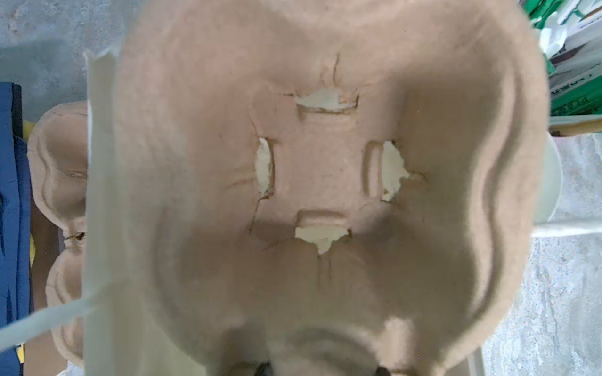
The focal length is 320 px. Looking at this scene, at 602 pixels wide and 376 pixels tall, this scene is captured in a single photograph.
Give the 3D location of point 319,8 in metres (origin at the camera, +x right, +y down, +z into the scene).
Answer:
(0.004, -0.037, 0.072)

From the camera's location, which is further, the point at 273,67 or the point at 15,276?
the point at 15,276

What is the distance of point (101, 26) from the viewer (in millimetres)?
373

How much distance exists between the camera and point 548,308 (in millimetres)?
383

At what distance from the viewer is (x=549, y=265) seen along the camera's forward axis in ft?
1.29

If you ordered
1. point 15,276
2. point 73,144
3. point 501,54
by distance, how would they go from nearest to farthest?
1. point 501,54
2. point 15,276
3. point 73,144

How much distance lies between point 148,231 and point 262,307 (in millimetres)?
37

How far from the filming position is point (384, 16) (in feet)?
0.24

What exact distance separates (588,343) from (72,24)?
28.25 inches

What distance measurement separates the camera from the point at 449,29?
7.4 cm

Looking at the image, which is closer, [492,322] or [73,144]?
[492,322]

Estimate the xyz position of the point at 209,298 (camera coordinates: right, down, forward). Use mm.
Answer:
(-25, 29, 89)

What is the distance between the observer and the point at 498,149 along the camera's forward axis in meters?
0.08

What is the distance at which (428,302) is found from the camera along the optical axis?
9.1 cm

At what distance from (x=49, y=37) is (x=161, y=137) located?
40.0cm

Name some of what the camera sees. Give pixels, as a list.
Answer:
- blurred pulp cup carrier (337, 154)
- white paper bag (106, 251)

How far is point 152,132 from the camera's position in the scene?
0.08m

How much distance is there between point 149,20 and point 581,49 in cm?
32.8
